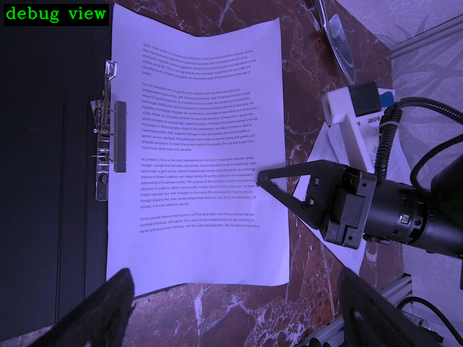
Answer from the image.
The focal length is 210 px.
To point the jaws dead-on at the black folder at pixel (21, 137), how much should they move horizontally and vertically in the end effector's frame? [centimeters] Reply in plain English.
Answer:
Needs 19.0 centimeters left and 2.3 centimeters up to point at the black folder at pixel (21, 137).
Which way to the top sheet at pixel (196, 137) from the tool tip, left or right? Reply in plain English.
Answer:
left
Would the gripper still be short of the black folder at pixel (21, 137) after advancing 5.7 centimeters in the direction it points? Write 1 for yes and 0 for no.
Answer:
1
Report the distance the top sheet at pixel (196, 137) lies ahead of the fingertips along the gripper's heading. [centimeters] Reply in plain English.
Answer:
Approx. 20.3 centimeters.
